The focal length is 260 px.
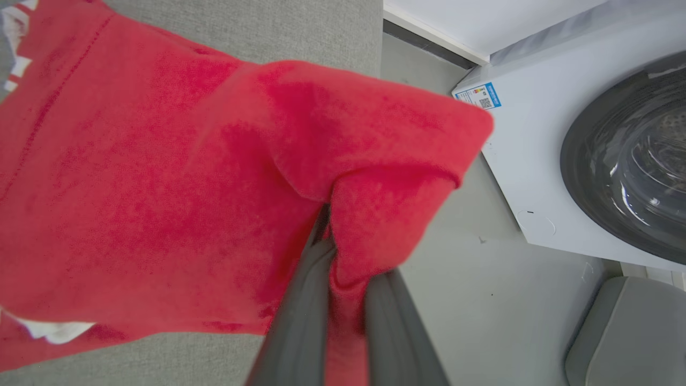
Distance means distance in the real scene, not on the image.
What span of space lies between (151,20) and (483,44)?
27.08 inches

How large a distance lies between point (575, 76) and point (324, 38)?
0.544 meters

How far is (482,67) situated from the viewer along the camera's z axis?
64.1 centimetres

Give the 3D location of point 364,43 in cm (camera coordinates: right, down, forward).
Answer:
(2.0, -12.2, 21.9)

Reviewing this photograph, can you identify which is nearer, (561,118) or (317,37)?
(317,37)

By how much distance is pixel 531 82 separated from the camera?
0.542m

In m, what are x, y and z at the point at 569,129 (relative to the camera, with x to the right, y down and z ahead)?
(0.486, -0.124, 0.538)

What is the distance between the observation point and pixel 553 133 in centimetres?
57.7

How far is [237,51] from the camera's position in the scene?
0.548 ft

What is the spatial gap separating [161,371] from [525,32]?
782 millimetres

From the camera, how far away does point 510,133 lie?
650 mm

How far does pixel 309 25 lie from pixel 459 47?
567 millimetres

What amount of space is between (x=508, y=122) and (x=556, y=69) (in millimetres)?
158

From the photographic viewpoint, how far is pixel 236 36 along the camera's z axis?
0.167m

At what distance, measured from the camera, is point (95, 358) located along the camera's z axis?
13.9cm

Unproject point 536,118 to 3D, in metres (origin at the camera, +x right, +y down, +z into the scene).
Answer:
(0.446, -0.158, 0.584)

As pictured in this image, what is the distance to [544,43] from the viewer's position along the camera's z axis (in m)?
0.514

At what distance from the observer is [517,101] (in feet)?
1.931

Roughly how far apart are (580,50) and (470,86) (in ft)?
0.747
